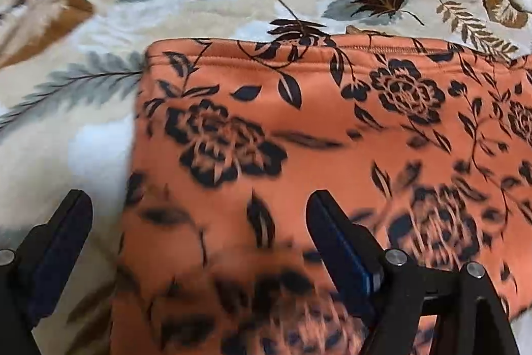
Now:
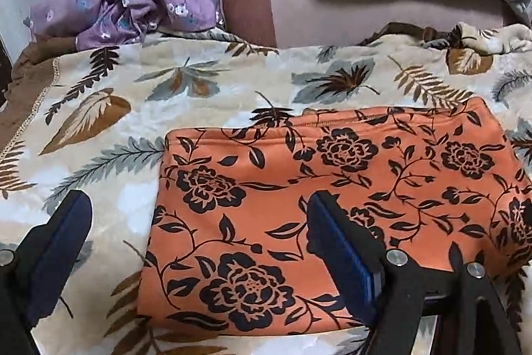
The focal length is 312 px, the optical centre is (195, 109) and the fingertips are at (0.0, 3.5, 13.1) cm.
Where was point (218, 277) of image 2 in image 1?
[252, 316]
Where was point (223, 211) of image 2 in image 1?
[252, 186]
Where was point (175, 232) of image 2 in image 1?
[169, 225]
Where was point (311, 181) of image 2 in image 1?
[377, 136]
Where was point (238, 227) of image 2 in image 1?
[280, 219]
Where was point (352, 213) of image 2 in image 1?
[441, 193]
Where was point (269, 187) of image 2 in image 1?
[318, 143]
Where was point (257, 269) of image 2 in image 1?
[318, 300]
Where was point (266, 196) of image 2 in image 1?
[319, 158]
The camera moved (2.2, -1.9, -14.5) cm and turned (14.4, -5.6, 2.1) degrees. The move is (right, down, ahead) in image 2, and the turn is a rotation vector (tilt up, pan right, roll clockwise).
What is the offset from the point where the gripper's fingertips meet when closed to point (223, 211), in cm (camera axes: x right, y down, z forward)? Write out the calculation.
Same point in image 1: (252, 186)
Lens distortion: small
With the camera's turn undone = (252, 186) rotated by (-14.4, 5.6, -2.1) degrees = (297, 277)
Shift in x = 297 - 223 = 74 px
Pixels from centre = 297 - 195 = 102 px
Depth = (focal length * move right - pixels from centre * move ahead) / shift = (312 * 2.2 - 102 * (-14.5)) / 74 = (686.4 - (-1479)) / 74 = 2165.4 / 74 = 29.3 cm
Right of the camera ~ 2.7 cm
Down from the camera ~ 10.0 cm
From the fingertips = (right, down, depth) - fingertips = (2.7, 10.0, 29.3) - (0.0, 3.5, 13.1) = (2.7, 6.5, 16.2) cm
Between the fingers? no
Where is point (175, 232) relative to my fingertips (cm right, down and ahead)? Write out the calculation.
Same point in image 1: (169, 225)
Lens distortion: small
With the camera's turn undone = (169, 225) rotated by (-14.4, 5.6, -2.1) degrees = (205, 326)
Shift in y = 326 - 232 = 94 px
Pixels from centre = 326 - 109 = 217 px
Depth = (focal length * move down - pixels from centre * move ahead) / shift = (312 * (-1.9) - 217 * (-14.5)) / 94 = (-592.8 - (-3146.5)) / 94 = 2553.7 / 94 = 27.2 cm
Right of the camera ~ -1.9 cm
Down from the camera ~ 11.4 cm
From the fingertips = (right, down, depth) - fingertips = (-1.9, 11.4, 27.2) - (0.0, 3.5, 13.1) = (-1.9, 7.9, 14.1) cm
Between the fingers? no
